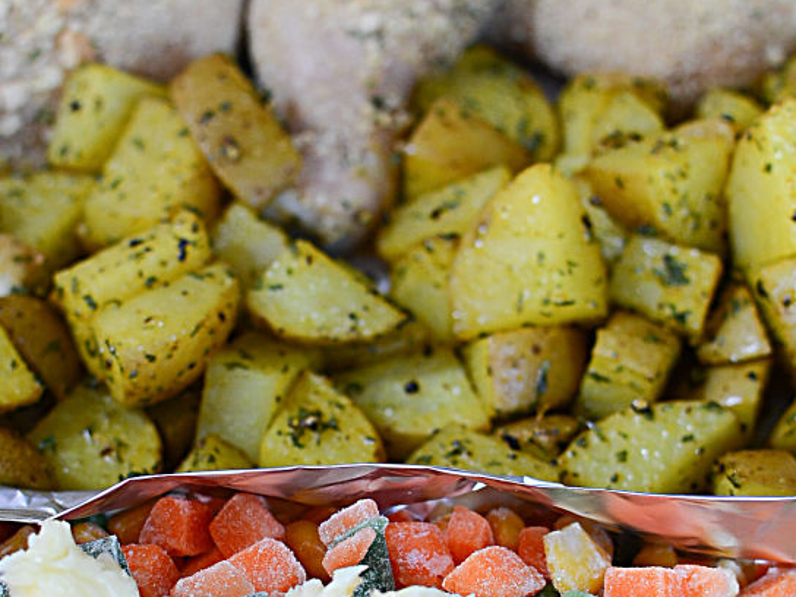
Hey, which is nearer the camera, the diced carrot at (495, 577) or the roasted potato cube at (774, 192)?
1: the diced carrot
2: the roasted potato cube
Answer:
1
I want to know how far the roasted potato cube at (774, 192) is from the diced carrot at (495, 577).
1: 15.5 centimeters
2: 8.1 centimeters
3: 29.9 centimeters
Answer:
2
